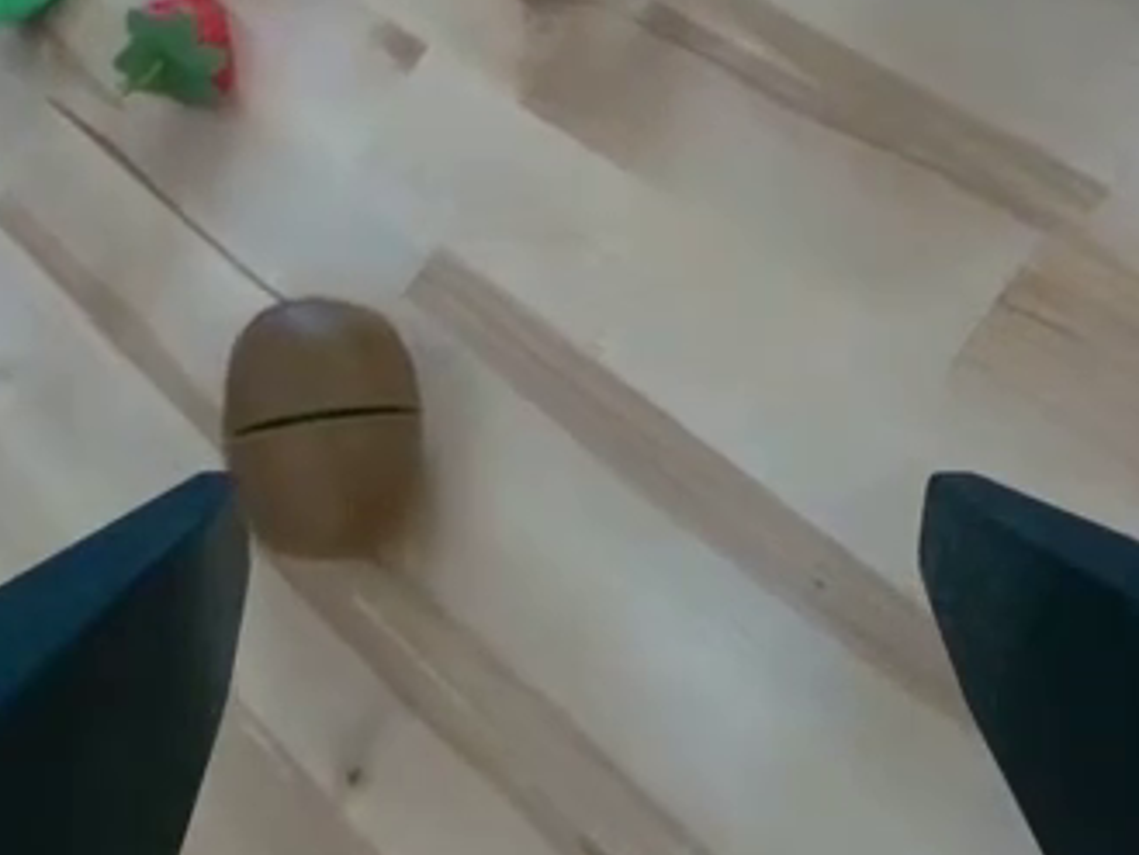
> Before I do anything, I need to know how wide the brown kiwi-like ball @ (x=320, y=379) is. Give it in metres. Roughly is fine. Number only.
0.05
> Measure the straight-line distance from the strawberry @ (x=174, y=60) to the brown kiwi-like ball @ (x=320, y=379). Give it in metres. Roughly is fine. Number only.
0.13
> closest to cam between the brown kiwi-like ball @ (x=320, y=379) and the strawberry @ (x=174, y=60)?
brown kiwi-like ball
